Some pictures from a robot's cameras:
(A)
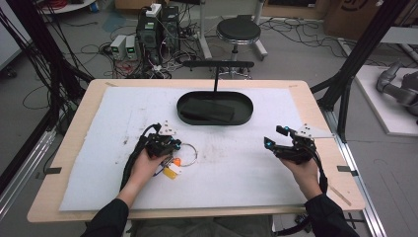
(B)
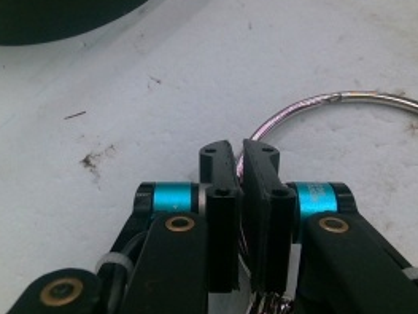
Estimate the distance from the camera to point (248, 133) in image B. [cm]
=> 12.4 cm.
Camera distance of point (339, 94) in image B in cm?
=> 12.7 cm.
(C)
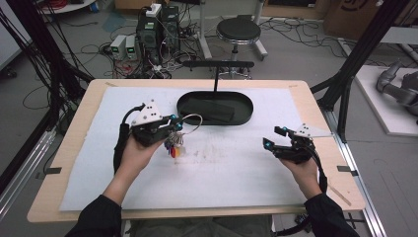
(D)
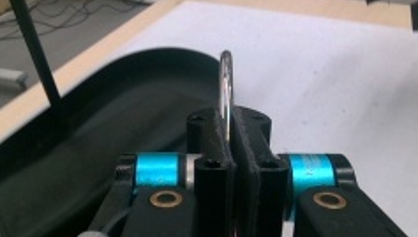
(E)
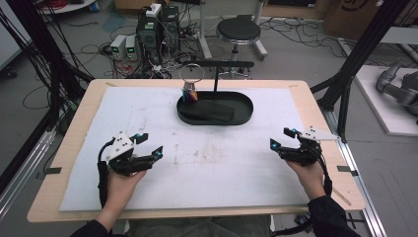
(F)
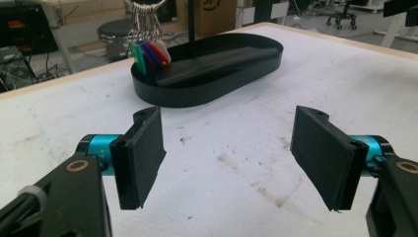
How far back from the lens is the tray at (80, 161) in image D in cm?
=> 30.9 cm.
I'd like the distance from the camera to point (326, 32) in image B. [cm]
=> 14.3 cm.
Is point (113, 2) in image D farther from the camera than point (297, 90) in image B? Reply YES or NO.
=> YES.
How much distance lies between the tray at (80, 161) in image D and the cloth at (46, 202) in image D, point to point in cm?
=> 4.5 cm.
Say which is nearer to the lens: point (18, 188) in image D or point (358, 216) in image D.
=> Point (358, 216) in image D.
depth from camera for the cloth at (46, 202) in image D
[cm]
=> 27.5 cm.
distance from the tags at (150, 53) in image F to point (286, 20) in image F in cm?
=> 333.5 cm.
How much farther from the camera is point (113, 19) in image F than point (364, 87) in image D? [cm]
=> 126.7 cm.
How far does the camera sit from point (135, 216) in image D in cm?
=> 6.8 cm.
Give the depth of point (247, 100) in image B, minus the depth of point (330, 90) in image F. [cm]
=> -20.1 cm.
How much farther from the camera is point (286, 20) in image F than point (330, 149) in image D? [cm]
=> 278.4 cm.
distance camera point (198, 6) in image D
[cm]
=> 61.4 cm.
